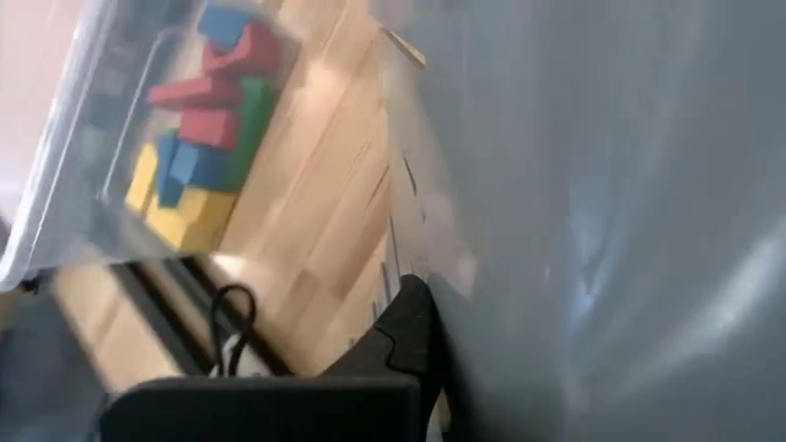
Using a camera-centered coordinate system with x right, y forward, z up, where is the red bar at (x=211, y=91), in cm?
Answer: -14.0, 29.9, 10.1
